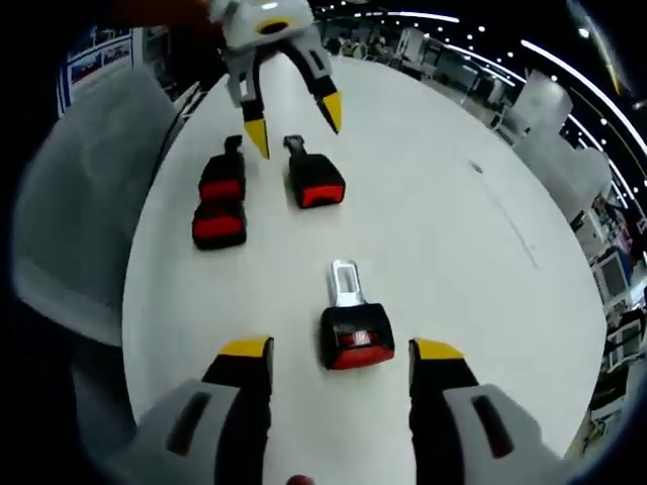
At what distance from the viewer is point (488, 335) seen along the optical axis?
0.570ft

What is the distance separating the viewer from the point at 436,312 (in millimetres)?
182

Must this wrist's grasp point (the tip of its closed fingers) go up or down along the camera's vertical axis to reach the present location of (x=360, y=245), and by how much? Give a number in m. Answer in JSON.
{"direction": "up", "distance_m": 0.065}

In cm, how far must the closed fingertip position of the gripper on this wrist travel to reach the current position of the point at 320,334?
3.4

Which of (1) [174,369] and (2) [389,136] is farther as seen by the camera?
(2) [389,136]

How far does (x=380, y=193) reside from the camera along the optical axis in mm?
256

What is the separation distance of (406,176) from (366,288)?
195 millimetres

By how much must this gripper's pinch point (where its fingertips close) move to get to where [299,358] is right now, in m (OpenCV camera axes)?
(-0.026, 0.021, 0.019)

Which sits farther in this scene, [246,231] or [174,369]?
[246,231]

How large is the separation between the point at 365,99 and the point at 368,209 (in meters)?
0.438

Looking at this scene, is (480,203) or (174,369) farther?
(480,203)

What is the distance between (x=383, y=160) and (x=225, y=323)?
29.9 cm

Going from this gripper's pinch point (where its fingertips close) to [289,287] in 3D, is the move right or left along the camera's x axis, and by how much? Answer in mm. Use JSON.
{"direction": "left", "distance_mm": 37}

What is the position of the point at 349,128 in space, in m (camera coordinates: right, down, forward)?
(0.036, -0.216, 0.345)

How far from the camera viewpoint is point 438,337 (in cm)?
16.8

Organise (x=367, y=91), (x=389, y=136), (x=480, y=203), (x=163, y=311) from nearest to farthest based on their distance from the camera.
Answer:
(x=163, y=311)
(x=480, y=203)
(x=389, y=136)
(x=367, y=91)

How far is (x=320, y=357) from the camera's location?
0.147m

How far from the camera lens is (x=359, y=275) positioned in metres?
0.190

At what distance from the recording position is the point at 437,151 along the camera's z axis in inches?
14.62

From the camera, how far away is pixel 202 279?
0.533ft

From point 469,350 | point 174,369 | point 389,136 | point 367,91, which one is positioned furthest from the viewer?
point 367,91

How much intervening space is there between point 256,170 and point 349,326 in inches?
8.38

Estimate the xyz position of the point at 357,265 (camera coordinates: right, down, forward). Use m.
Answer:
(0.026, 0.016, 0.196)

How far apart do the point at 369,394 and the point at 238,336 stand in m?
0.111

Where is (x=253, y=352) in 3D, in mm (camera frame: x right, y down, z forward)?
(-36, 49, 87)

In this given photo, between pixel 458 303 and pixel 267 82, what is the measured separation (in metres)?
0.713

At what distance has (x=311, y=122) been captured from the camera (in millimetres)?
337
